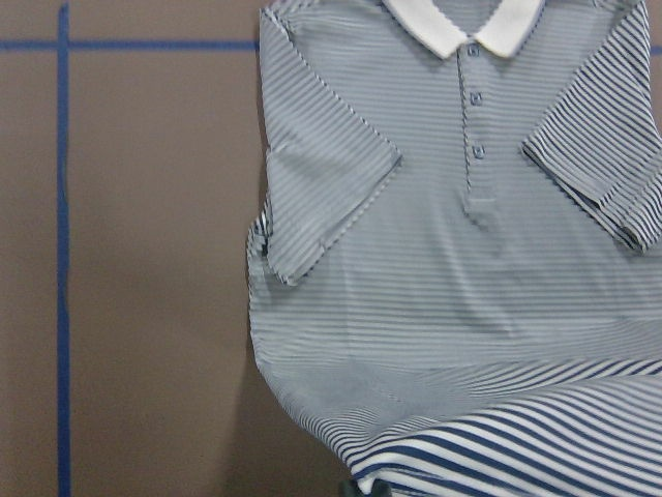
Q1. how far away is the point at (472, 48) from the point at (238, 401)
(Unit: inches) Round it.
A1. 16 inches.

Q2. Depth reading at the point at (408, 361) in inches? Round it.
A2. 17 inches.

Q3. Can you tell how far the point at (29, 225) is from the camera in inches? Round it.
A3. 17 inches.

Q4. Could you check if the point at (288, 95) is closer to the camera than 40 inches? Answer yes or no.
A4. Yes.

